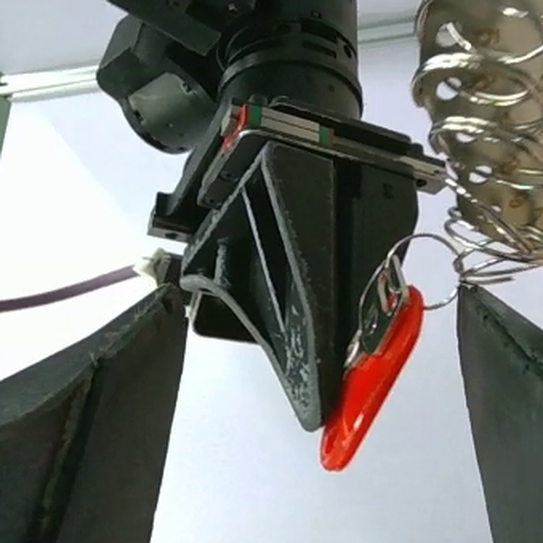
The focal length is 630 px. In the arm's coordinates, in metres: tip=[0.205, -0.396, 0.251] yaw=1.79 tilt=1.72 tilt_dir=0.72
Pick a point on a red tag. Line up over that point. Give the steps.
Red tag: at (369, 382)
Where the gripper would land: (396, 302)
Gap right in the image ≈ 0.005 m (as if seen from straight overhead; perspective puts the point's pixel left of the landing spot)
Gap up in the image ≈ 0.017 m (as if seen from straight overhead; perspective puts the point's pixel below the landing spot)
Image right, in the arm's axes = (cos(yaw), sin(yaw)) = (cos(1.79), sin(1.79)) = (-0.217, 0.976)
Image up, in the arm's axes = (-sin(yaw), cos(yaw)) = (-0.976, -0.217)
Move = gap right × image right + gap up × image up = 0.005 × (-0.217, 0.976) + 0.017 × (-0.976, -0.217) = (-0.018, 0.001) m
Target = tip + move = (0.205, -0.396) + (-0.018, 0.001) = (0.187, -0.395) m
Length of the move = √((-0.018)² + 0.001²) = 0.018 m
Already lined up (within 0.02 m)? 0.018 < 0.02, so yes
